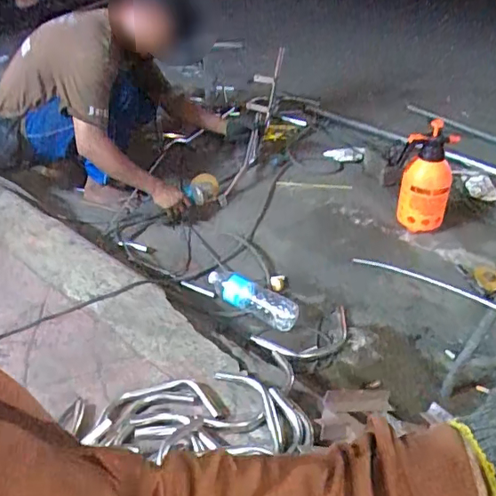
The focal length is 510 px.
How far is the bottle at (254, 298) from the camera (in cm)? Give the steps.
Opposite edges: (208, 276), (296, 321)
Real size ≈ 26.4 cm
Apparent size = √((296 - 208)² + (321 - 276)²) = 99 px
Distance from the camera = focal length · real size / apparent size = 510 · 26.4 / 99 = 136.0 cm
